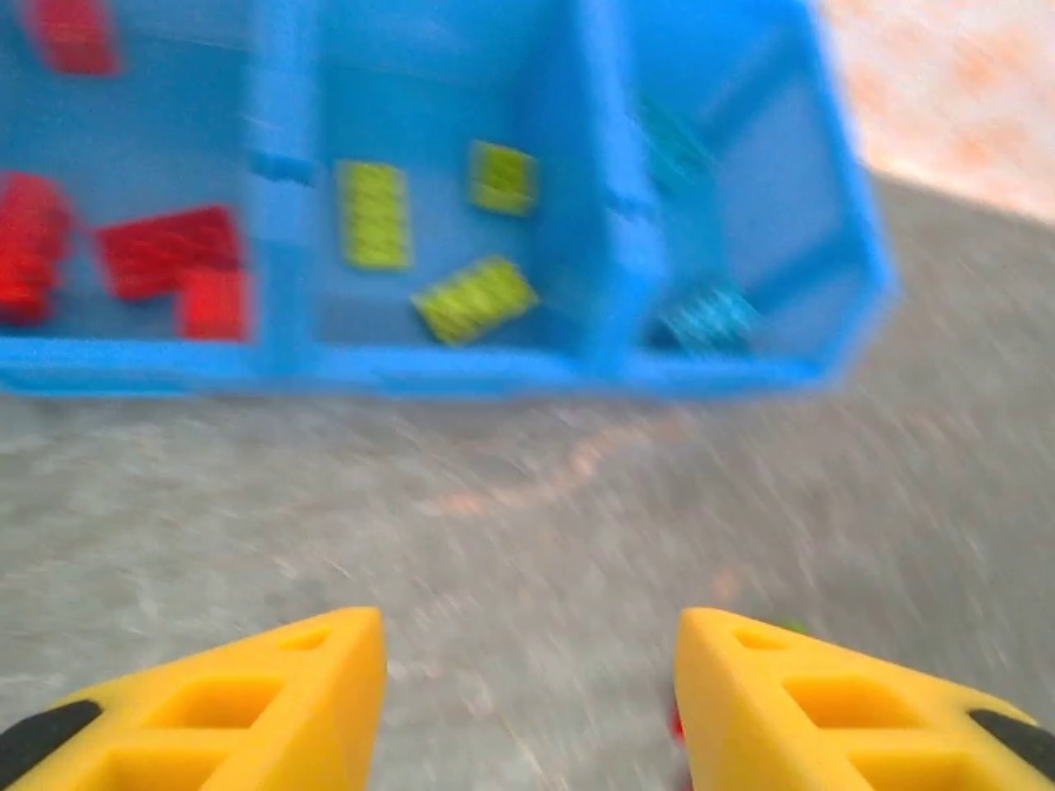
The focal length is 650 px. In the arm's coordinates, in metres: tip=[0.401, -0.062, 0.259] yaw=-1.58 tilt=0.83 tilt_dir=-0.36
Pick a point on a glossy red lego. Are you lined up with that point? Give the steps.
Glossy red lego: pixel (71, 28)
Going straight down, the gripper lands at: (356, 618)
Error right in the image ~ -0.165 m
Error up in the image ~ 0.289 m
Image right, in the arm's axes = (cos(yaw), sin(yaw)) = (cos(-1.58), sin(-1.58)) = (-0.009, -1.000)
Image up, in the arm's axes = (-sin(yaw), cos(yaw)) = (1.000, -0.009)
Move = error right * image right + error up * image up = -0.165 * (-0.009, -1.000) + 0.289 * (1.000, -0.009) = (0.290, 0.162) m
Target = tip + move = (0.401, -0.062) + (0.290, 0.162) = (0.691, 0.100) m
Distance to move = sqrt(0.290**2 + 0.162**2) = 0.332 m
Lined up (within 0.02 m)? 0.332 >= 0.02, so no
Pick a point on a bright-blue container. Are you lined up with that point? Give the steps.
Bright-blue container: pixel (239, 99)
Going straight down, the gripper lands at: (356, 618)
Error right in the image ~ -0.086 m
Error up in the image ~ 0.287 m
Image right, in the arm's axes = (cos(yaw), sin(yaw)) = (cos(-1.58), sin(-1.58)) = (-0.009, -1.000)
Image up, in the arm's axes = (-sin(yaw), cos(yaw)) = (1.000, -0.009)
Move = error right * image right + error up * image up = -0.086 * (-0.009, -1.000) + 0.287 * (1.000, -0.009) = (0.288, 0.083) m
Target = tip + move = (0.401, -0.062) + (0.288, 0.083) = (0.689, 0.021) m
Distance to move = sqrt(0.288**2 + 0.083**2) = 0.300 m
Lined up (within 0.02 m)? 0.300 >= 0.02, so no
